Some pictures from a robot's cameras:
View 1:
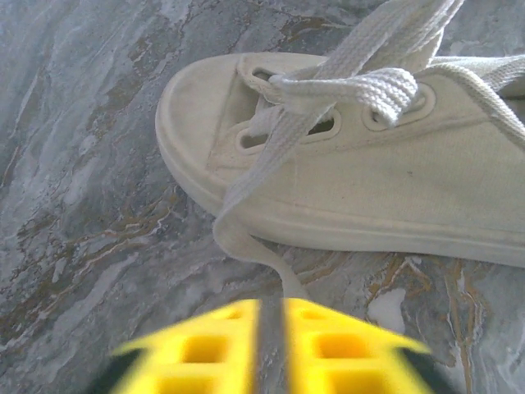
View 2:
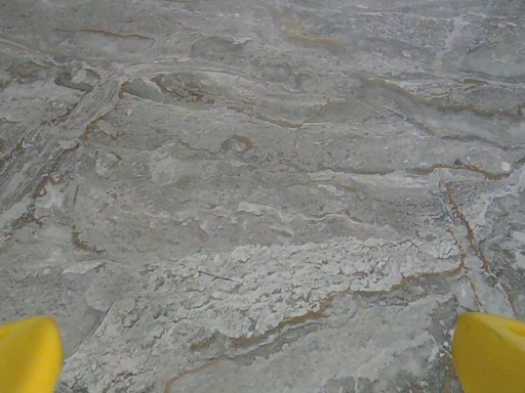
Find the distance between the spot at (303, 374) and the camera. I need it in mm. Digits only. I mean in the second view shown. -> 136
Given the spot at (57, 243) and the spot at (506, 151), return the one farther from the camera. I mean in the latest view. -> spot at (506, 151)
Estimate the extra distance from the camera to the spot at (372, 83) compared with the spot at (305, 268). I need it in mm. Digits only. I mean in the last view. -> 59
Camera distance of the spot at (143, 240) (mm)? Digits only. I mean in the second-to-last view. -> 204
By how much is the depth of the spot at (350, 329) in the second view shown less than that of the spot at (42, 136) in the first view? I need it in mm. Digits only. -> 113
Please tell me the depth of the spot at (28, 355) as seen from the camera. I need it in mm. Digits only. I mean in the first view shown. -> 194
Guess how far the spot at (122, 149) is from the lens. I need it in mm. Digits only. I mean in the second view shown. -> 191
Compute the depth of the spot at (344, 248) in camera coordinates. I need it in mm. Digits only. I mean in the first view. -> 161
